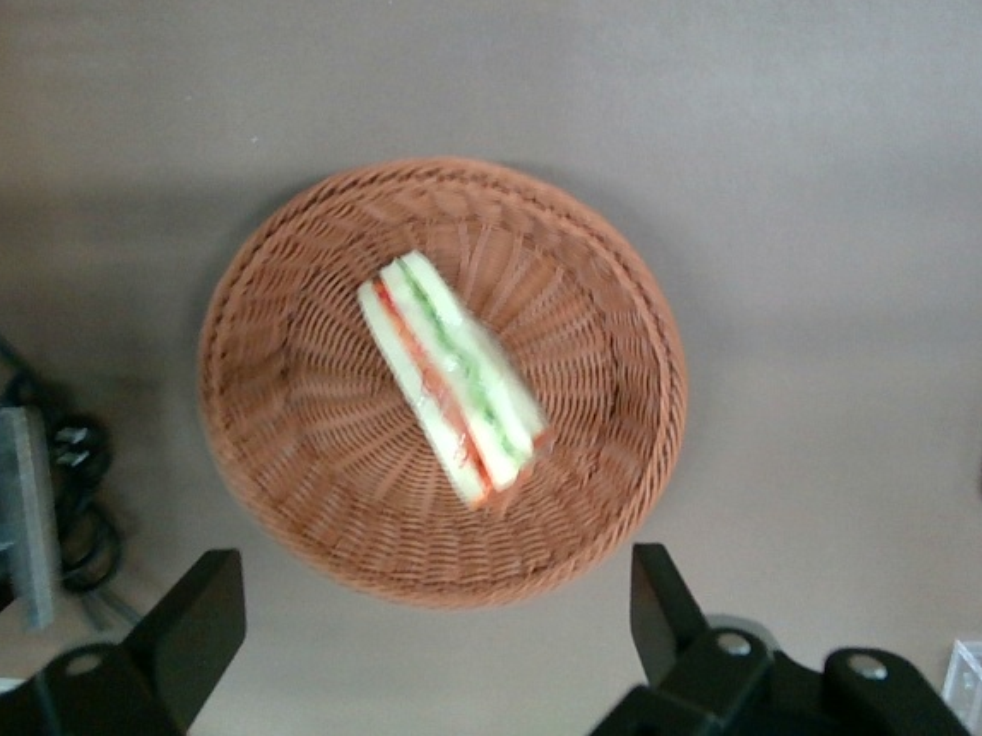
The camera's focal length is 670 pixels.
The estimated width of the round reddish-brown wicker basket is 0.285 m.
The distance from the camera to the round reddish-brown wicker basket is 0.452 m.
